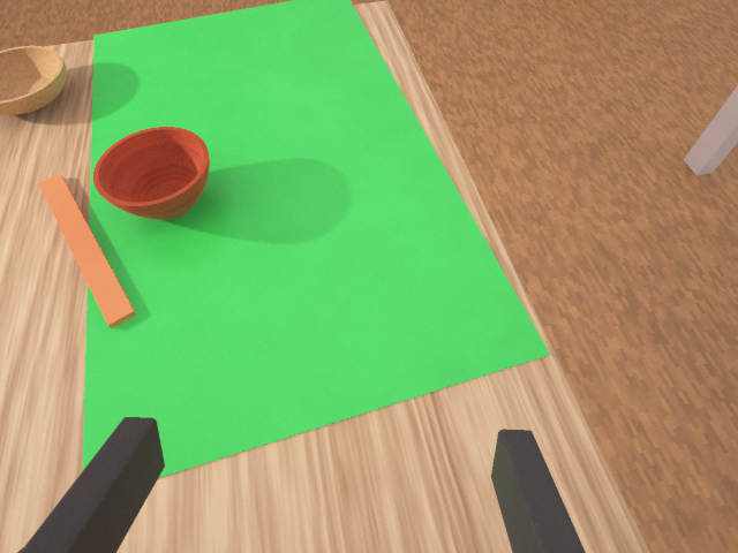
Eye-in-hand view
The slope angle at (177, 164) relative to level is 56°.
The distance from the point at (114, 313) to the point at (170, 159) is 14.1 cm.
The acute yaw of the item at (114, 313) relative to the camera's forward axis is 35°.
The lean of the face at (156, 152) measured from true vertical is 27°.
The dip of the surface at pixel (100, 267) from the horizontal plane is 1°.
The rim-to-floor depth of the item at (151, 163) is 3.7 cm.
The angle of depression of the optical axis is 57°.
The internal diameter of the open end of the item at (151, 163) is 7.8 cm.
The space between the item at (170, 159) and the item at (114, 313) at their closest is 3.3 cm.
